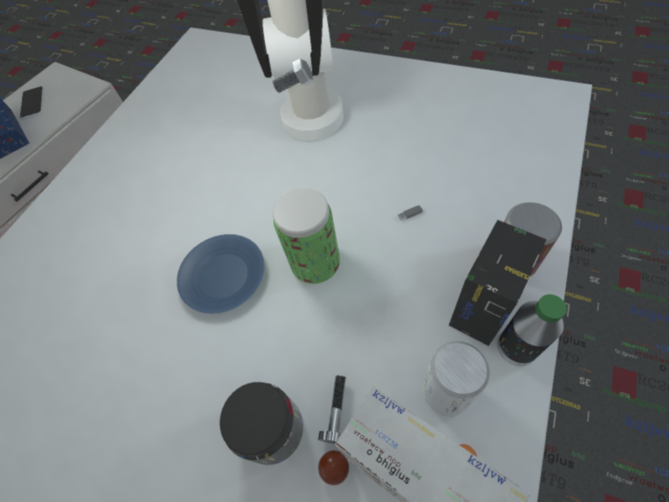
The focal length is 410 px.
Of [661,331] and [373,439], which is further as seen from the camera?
[661,331]

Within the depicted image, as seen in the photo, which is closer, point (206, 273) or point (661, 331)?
point (206, 273)

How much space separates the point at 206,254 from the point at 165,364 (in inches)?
7.59

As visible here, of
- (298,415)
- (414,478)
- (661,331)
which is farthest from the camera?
(661,331)

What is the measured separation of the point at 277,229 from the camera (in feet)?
1.92

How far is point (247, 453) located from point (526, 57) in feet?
7.64

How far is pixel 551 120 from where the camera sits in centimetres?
82.2

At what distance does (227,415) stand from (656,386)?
138.4 centimetres

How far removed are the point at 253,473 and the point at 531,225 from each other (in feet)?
1.66

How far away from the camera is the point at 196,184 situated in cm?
83.0

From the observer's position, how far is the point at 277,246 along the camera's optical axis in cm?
73.4

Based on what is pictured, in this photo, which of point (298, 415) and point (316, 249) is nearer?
point (298, 415)

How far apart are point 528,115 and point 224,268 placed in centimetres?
66.6

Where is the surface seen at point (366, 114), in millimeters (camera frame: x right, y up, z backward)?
(69, 292, -885)

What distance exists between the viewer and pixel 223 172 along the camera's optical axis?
83.9 cm

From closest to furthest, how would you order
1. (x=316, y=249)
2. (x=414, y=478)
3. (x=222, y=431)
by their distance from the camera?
(x=414, y=478) → (x=222, y=431) → (x=316, y=249)

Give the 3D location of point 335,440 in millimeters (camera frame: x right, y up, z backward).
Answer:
(2, -242, -529)

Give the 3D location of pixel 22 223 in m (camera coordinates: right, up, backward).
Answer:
(-0.621, 0.054, -0.824)

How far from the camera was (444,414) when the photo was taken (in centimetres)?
55.5

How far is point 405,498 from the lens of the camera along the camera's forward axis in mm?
344

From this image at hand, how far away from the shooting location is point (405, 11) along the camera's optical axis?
96.56 inches

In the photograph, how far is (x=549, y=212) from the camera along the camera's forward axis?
58.4cm

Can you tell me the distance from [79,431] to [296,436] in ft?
1.08
